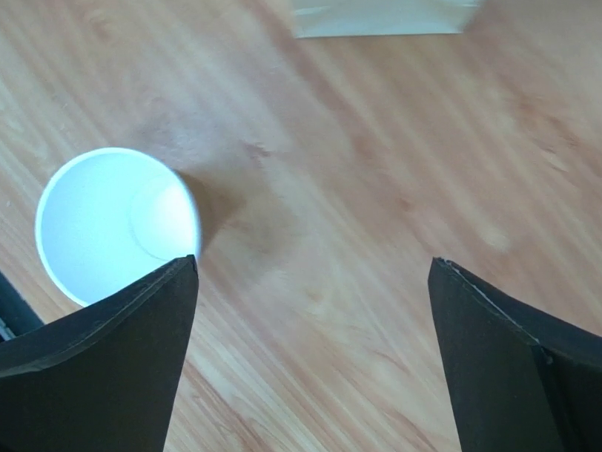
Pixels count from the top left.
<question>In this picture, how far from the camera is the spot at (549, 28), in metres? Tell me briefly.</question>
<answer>About 0.311 m.</answer>
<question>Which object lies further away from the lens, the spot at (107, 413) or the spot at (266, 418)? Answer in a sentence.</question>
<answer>The more distant is the spot at (266, 418).</answer>
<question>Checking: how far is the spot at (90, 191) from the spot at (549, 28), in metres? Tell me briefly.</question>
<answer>Somewhere around 0.313 m.</answer>
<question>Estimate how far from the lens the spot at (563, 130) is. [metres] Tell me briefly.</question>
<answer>0.317 m from the camera.</answer>
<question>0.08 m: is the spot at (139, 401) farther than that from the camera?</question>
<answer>yes</answer>
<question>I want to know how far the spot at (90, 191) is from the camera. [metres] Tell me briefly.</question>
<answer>Depth: 0.284 m.</answer>
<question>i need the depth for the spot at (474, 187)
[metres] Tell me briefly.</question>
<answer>0.325 m, roughly.</answer>
